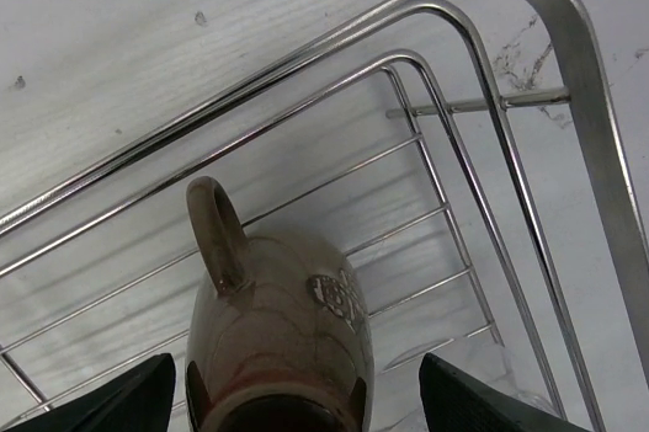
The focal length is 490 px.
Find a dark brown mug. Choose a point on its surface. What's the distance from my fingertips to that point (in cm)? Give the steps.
Where the fingertips would meet: at (293, 345), depth ~ 14.9 cm
Dark brown mug: at (277, 355), depth ~ 11.5 cm
Forward = object depth - fingertip depth = 11.5 - 14.9 = -3.4 cm
Right of the fingertips ~ -0.3 cm
Down from the fingertips ~ -0.2 cm
Straight-line distance = sqrt(forward**2 + right**2 + down**2) = sqrt((-3.4)**2 + (-0.3)**2 + (-0.2)**2) = 3.4 cm
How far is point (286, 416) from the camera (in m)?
0.110
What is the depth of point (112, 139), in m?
0.190
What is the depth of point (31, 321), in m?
0.221
